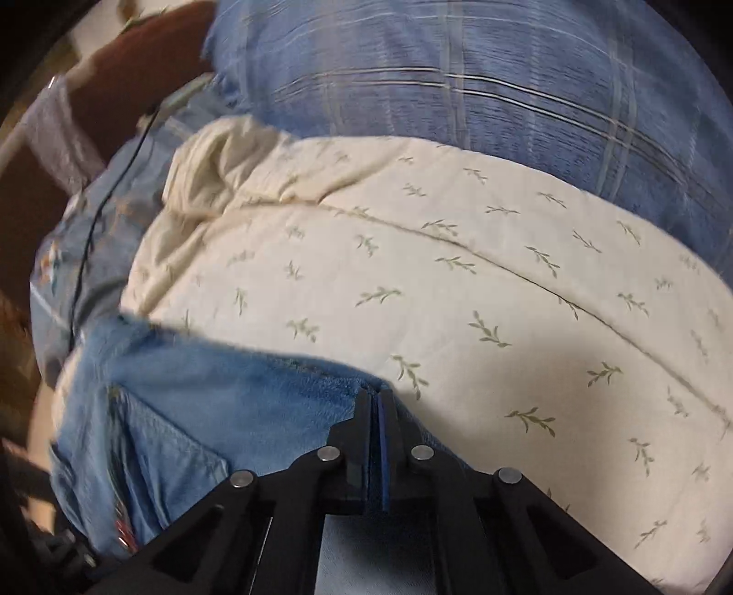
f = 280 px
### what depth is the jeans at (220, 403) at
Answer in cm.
12.6 cm

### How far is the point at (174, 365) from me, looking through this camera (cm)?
13.7 cm

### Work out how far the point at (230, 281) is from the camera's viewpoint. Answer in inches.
8.6 in

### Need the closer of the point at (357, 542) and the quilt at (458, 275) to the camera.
the point at (357, 542)

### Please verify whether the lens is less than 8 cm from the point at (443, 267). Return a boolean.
false

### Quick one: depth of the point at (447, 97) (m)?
0.190 m

